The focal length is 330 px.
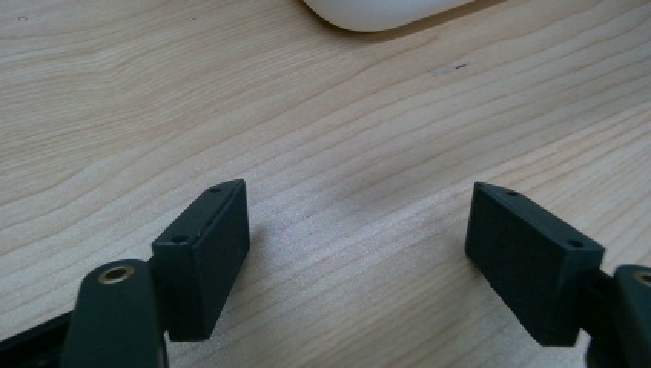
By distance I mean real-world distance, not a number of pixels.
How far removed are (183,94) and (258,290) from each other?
0.288ft

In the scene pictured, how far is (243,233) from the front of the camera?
0.090m

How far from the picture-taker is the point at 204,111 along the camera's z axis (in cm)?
13.3

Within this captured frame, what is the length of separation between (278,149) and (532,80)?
0.112m

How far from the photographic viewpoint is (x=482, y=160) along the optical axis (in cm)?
12.2

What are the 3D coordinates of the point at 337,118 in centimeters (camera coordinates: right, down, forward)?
(0.4, -2.6, 13.2)

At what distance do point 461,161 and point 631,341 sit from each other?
0.078 metres

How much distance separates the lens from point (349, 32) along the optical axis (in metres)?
0.157

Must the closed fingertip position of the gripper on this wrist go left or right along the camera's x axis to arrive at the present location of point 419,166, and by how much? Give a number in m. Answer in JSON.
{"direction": "right", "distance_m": 0.025}

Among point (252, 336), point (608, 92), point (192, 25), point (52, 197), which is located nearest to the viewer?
point (252, 336)

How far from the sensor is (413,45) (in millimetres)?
153

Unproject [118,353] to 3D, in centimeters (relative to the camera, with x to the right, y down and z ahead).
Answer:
(-2.8, 2.3, 4.5)

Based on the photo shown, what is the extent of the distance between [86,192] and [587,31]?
0.226 metres

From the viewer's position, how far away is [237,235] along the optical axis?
0.085 meters

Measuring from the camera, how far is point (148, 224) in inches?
4.33

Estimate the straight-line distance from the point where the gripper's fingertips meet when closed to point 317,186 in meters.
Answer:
0.015

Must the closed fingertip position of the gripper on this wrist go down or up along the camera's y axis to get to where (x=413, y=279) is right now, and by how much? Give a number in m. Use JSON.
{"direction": "down", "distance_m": 0.022}

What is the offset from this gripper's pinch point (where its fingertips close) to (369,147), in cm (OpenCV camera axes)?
(0.7, -2.1, 1.2)

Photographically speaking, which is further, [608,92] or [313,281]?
[608,92]

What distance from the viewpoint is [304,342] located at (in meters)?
0.093

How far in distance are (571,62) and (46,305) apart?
0.218m

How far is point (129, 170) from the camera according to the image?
12.0 centimetres

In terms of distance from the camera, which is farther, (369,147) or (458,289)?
(369,147)

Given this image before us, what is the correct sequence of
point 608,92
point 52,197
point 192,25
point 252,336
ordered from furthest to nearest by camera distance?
point 192,25 → point 608,92 → point 52,197 → point 252,336

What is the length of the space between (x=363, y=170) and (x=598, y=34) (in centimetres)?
13.8

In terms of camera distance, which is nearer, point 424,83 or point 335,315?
point 335,315

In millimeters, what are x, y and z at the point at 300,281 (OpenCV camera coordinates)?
(-8, 30, 101)
